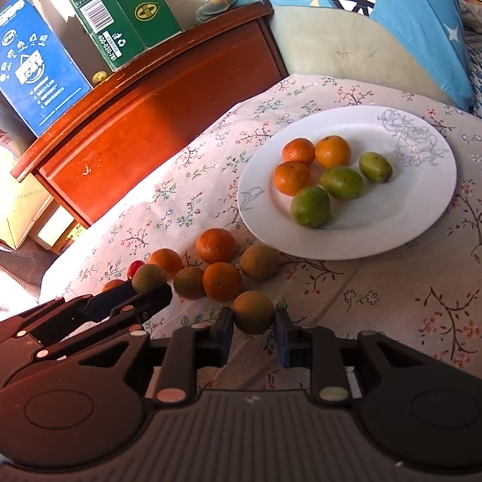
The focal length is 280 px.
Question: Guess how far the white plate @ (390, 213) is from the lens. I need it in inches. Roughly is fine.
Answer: Estimated at 7 inches.

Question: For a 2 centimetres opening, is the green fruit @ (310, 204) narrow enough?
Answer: No

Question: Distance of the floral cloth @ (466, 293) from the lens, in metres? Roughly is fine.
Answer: It's 0.14 metres away.

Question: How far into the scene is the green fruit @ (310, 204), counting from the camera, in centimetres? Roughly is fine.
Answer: Close to 20 centimetres.

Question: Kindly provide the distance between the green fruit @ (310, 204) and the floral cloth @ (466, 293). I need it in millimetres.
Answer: roughly 128 millimetres

